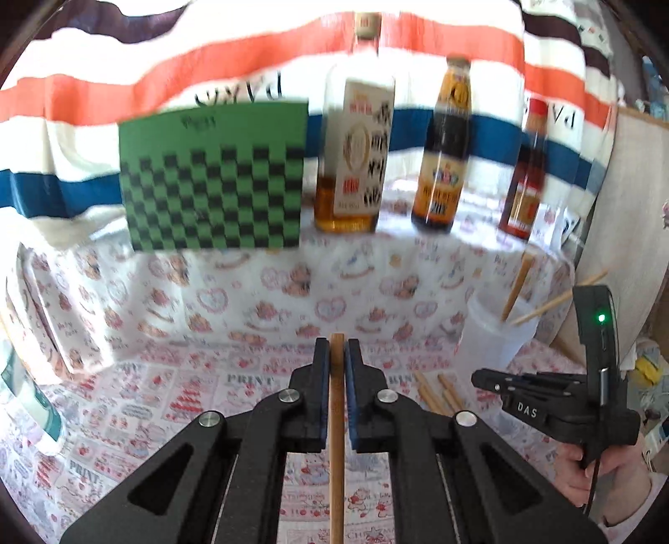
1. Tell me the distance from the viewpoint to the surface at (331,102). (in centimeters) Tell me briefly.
Seen from the camera, the surface at (331,102) lies at a depth of 20.7 cm.
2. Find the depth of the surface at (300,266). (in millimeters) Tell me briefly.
The surface at (300,266) is at a depth of 264 mm.
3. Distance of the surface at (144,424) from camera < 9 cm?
no
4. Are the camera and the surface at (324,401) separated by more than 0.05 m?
yes
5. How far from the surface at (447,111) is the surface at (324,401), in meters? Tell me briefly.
Going straight from the surface at (324,401) to the surface at (447,111) covers 0.322 m.
